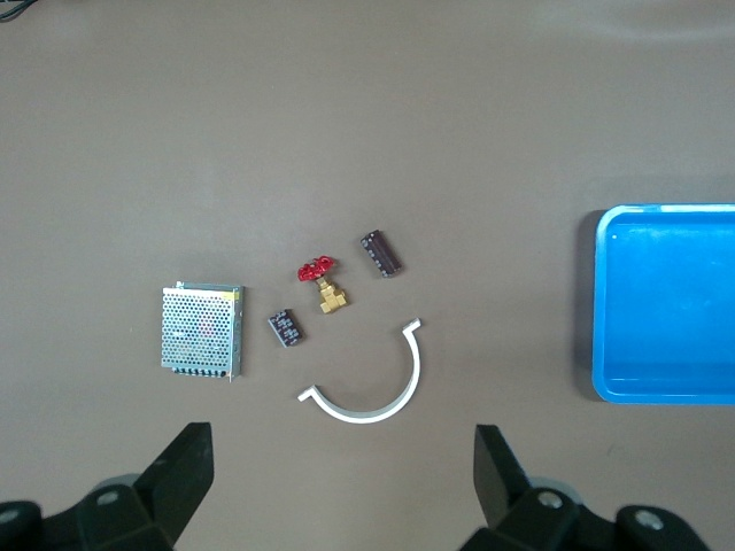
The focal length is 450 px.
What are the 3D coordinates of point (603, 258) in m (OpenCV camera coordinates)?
(0.302, -0.028, 0.575)

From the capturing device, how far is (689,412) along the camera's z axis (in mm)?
614

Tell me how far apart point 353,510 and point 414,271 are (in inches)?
14.12

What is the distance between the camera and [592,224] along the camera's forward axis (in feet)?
1.986

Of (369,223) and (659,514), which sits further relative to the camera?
(369,223)

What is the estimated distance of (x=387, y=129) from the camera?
0.611m

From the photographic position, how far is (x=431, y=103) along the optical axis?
1.988ft

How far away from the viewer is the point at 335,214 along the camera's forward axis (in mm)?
621

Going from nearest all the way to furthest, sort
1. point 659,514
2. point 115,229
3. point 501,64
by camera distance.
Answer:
point 659,514 → point 501,64 → point 115,229

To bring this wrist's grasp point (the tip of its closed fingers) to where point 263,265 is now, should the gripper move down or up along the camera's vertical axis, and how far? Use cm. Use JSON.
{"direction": "up", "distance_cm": 8.3}

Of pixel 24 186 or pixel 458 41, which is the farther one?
pixel 24 186

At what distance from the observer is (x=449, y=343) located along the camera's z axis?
62.4 cm

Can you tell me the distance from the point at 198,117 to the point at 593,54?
1.796 ft

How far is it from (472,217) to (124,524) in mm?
570

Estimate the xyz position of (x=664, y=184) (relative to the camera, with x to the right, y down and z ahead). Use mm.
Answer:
(397, -130, 598)

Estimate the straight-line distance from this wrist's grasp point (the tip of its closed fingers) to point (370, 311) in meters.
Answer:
0.463

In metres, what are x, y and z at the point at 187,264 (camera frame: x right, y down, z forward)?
(-0.262, -0.023, 0.635)

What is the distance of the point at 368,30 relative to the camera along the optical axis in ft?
1.983

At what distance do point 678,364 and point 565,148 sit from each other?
33.6 cm

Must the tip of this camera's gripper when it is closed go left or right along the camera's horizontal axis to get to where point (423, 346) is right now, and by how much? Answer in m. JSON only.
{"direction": "right", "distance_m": 0.083}

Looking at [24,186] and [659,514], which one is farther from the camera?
[24,186]

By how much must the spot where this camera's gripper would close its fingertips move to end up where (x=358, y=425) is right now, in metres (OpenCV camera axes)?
(-0.007, 0.145, 0.473)

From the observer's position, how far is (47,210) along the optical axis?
2.101 feet

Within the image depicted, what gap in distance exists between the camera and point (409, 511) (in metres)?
0.641

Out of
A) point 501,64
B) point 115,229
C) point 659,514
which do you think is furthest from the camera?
point 115,229

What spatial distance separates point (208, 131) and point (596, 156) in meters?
0.536

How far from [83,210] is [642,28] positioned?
0.814 meters
